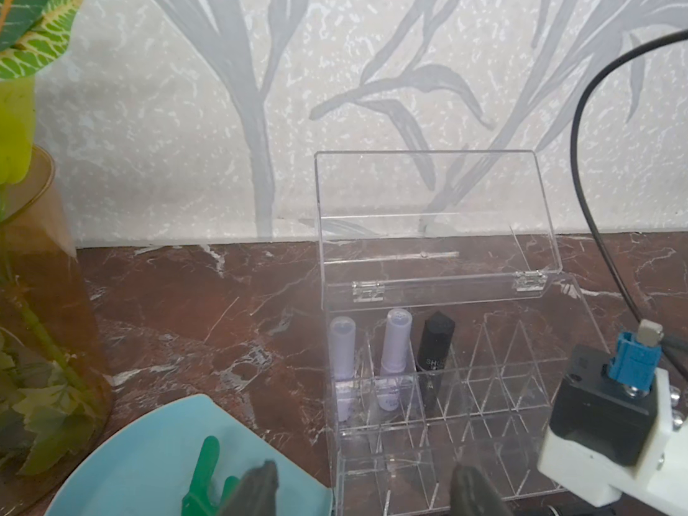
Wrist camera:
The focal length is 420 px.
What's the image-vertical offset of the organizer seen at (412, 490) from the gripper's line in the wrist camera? 6.3 inches down
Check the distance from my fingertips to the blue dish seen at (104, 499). About 9.3 inches
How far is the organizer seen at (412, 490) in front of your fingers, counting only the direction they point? About 4.4 inches
